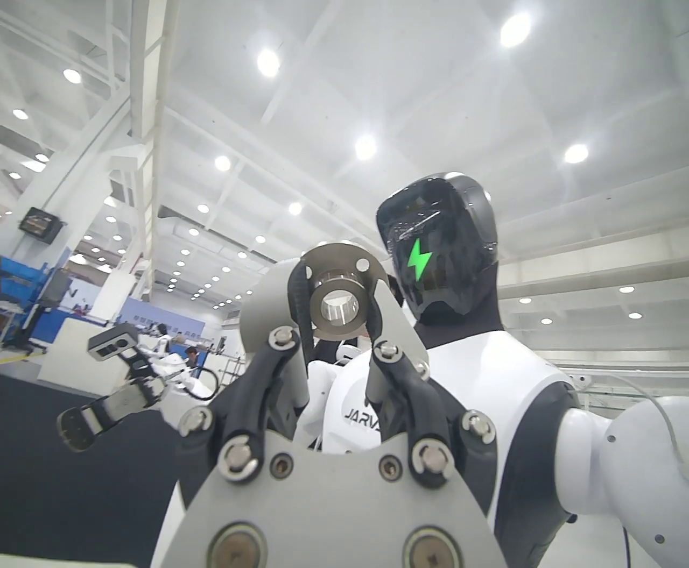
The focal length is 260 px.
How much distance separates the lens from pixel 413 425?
6.8cm

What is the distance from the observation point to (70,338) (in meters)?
0.910

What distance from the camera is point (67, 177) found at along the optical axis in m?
4.079

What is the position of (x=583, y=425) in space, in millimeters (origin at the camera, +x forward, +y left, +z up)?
(214, -224, -125)

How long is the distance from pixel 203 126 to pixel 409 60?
3.709 metres

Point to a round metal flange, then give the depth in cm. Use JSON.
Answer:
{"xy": [336, 279], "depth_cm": 12.4}

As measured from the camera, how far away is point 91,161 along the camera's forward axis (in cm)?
440.9

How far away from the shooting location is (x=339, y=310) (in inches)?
5.60

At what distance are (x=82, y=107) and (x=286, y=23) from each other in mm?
4232

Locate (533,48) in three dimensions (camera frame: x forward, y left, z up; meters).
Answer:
(2.876, -2.467, 2.976)

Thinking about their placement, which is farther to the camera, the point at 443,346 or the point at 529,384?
the point at 443,346

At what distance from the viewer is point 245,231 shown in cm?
713.8

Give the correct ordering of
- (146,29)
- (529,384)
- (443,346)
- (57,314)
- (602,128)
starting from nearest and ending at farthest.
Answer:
1. (529,384)
2. (443,346)
3. (146,29)
4. (602,128)
5. (57,314)

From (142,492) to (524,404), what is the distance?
1313 millimetres

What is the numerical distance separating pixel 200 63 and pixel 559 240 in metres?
7.321

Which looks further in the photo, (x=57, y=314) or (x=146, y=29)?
(x=57, y=314)

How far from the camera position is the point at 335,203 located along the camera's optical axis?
560.6cm

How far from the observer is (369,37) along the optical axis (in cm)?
316.9
